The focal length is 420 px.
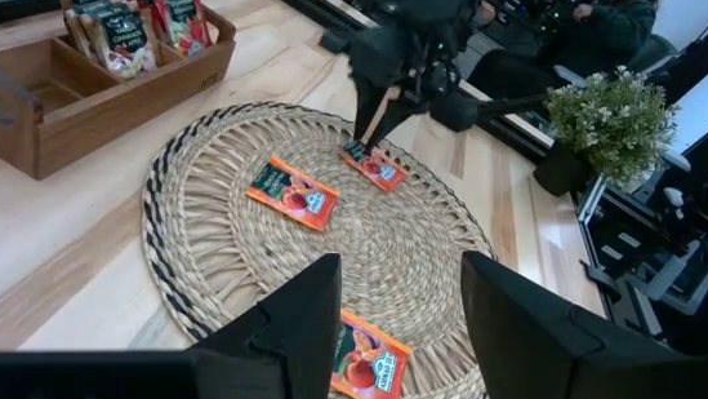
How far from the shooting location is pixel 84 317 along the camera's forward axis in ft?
0.809

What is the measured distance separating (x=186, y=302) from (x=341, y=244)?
0.480 ft

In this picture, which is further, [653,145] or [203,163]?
[653,145]

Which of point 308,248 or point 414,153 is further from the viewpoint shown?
point 414,153

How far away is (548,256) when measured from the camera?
55.3 cm

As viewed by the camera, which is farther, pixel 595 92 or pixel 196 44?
pixel 595 92

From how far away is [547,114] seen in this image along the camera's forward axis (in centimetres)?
68.9

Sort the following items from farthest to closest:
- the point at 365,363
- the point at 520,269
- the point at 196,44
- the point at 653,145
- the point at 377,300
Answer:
the point at 653,145 > the point at 520,269 > the point at 196,44 > the point at 377,300 > the point at 365,363

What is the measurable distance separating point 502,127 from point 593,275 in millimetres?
303

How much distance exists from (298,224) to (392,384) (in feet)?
0.505

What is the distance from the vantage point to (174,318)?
26.9 centimetres

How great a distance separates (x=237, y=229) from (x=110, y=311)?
11.1 cm

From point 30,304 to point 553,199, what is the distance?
688 millimetres

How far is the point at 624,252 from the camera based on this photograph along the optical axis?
2.599ft

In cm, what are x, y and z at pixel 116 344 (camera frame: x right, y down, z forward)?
(-13.7, 8.4, 24.4)

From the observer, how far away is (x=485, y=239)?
502mm

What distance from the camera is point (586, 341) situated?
6.1 cm

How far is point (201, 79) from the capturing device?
0.419 metres

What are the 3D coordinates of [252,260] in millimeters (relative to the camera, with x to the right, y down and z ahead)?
(-79, 47, 327)

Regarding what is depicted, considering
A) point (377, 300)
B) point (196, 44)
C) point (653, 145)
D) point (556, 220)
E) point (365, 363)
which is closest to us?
point (365, 363)

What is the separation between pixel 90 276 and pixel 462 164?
1.593 ft

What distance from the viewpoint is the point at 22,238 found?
0.854ft

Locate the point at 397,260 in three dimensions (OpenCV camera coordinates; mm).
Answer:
(43, 59, 405)
